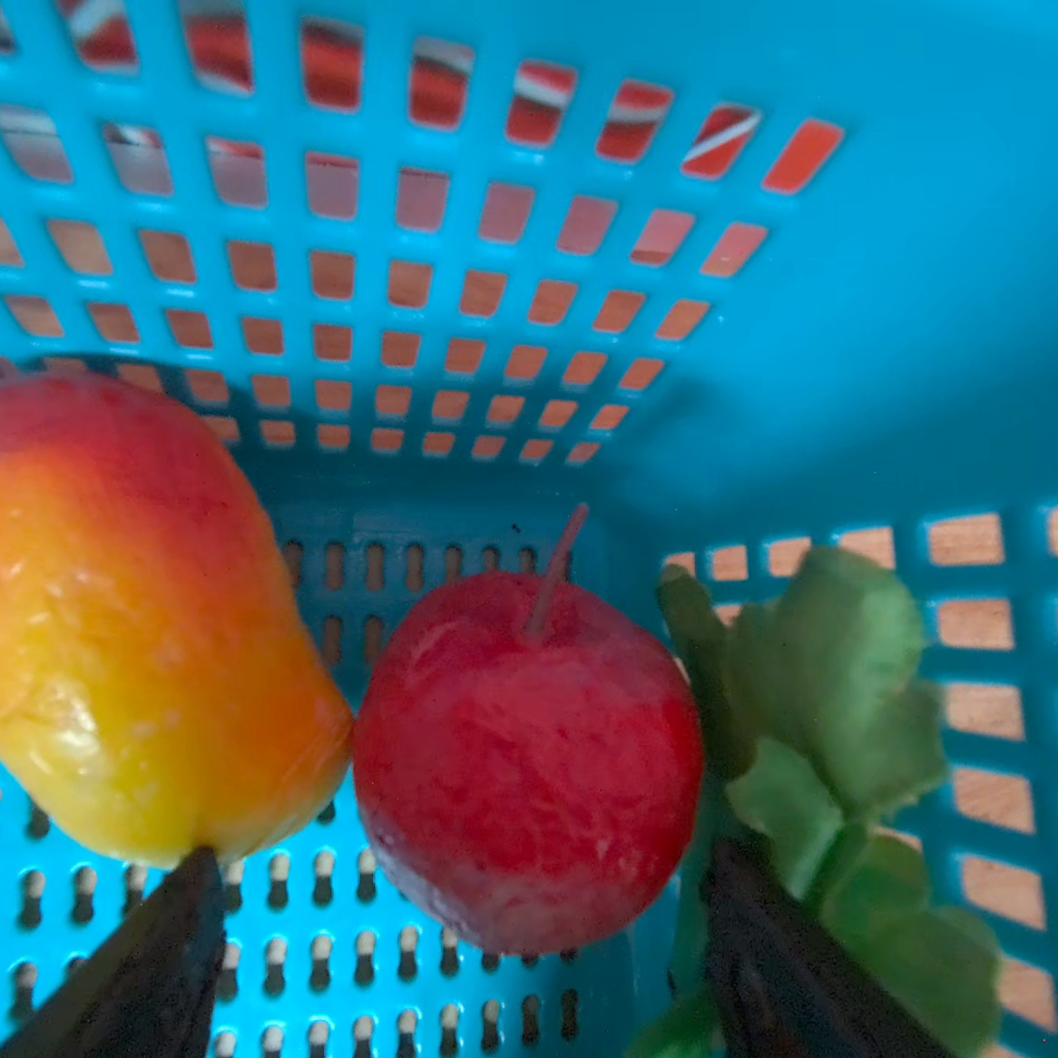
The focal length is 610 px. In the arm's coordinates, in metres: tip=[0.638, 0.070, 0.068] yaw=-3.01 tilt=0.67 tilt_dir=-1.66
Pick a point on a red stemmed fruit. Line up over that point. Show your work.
Red stemmed fruit: pixel (523, 763)
Where the gripper would land: (460, 873)
Gap right in the picture ≈ 0.006 m
Gap up in the picture ≈ 0.018 m
Picture right, in the arm's axes = (cos(yaw), sin(yaw)) = (cos(-3.01), sin(-3.01)) = (-0.991, -0.131)
Picture up, in the arm's axes = (-sin(yaw), cos(yaw)) = (0.131, -0.991)
Move = gap right × picture right + gap up × picture up = 0.006 × (-0.991, -0.131) + 0.018 × (0.131, -0.991) = (-0.004, -0.019) m
Goal = tip + move = (0.638, 0.070) + (-0.004, -0.019) = (0.634, 0.051) m
Distance to move = √((-0.004)² + (-0.019)²) = 0.019 m
Lined up already (within 0.02 m)? 0.019 < 0.02, so yes
